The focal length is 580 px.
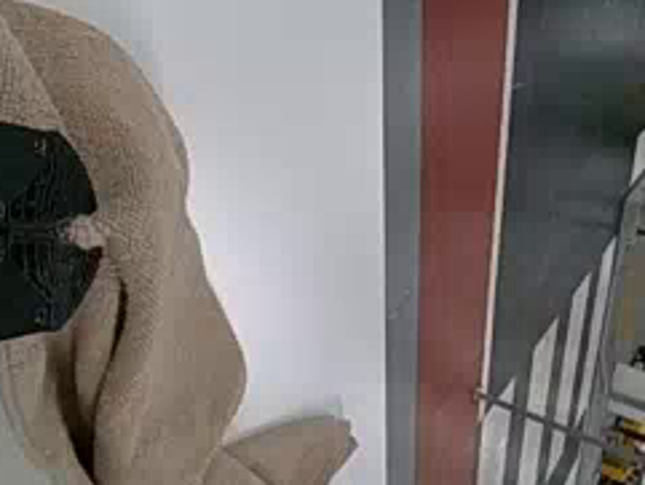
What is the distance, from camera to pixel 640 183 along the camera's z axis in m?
6.564

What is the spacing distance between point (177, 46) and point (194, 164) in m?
0.075

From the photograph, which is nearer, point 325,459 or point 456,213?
point 325,459

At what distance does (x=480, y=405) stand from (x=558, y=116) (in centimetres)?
188.4

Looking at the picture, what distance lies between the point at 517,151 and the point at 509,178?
0.158 metres

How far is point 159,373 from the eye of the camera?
0.349m

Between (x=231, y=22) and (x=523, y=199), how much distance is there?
337.1 cm

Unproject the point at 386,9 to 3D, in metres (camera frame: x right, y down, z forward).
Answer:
(0.213, -0.780, 1.932)

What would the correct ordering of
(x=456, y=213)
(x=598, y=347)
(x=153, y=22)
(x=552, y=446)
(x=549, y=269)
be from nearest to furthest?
(x=153, y=22)
(x=456, y=213)
(x=549, y=269)
(x=552, y=446)
(x=598, y=347)

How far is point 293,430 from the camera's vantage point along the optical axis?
0.536 m

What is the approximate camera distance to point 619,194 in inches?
228.51

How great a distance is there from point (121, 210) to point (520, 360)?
14.123 ft

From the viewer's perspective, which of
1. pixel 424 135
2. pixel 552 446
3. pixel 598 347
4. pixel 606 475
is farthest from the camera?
pixel 606 475

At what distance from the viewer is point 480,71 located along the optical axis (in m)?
2.633

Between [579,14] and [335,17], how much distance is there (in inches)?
147.16

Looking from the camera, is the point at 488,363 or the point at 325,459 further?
the point at 488,363

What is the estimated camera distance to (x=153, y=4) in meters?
0.328

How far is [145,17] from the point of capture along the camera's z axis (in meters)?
0.326

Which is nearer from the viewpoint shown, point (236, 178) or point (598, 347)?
point (236, 178)

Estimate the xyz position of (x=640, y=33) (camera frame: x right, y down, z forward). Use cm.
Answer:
(275.4, -181.2, 509.4)

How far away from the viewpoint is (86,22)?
0.298m

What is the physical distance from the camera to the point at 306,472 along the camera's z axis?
0.549 metres

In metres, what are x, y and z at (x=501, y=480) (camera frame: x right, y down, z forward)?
(1.342, 1.789, 4.446)
